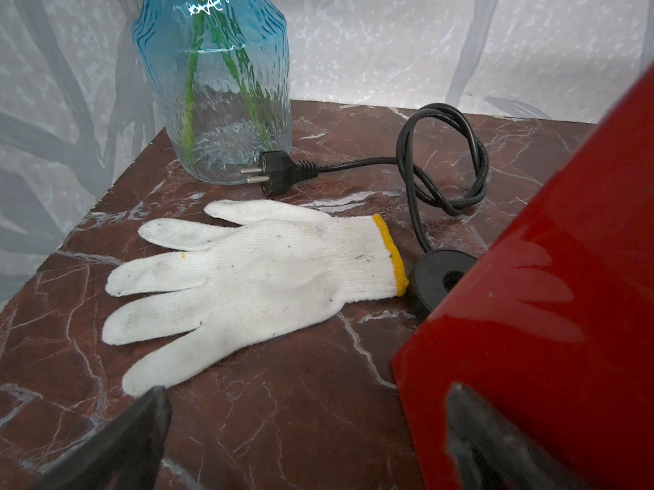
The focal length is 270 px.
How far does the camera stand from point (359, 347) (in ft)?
0.585

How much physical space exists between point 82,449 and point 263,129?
0.233 m

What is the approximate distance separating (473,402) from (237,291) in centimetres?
14.8

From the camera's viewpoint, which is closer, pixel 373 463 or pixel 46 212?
pixel 373 463

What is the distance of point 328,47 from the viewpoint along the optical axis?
36.4 centimetres

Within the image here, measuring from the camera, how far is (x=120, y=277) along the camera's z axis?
0.190m

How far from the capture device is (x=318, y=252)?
0.211 m

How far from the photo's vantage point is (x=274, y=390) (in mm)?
160

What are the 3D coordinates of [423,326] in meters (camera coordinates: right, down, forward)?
(0.046, 0.037, 0.137)

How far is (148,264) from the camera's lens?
0.196 meters

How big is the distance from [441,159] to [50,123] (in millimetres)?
385

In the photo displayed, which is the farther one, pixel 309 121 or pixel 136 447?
pixel 309 121

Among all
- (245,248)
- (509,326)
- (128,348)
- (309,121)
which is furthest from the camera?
(309,121)

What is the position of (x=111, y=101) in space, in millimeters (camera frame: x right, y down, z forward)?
(-246, -154, 295)

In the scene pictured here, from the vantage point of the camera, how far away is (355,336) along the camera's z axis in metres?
0.183

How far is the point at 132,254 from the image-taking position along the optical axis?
20.9cm

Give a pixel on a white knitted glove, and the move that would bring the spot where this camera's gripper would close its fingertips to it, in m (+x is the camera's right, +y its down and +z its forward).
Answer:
[257, 276], offset (-0.044, -0.029, 0.100)

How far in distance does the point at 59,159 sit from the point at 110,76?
111 millimetres
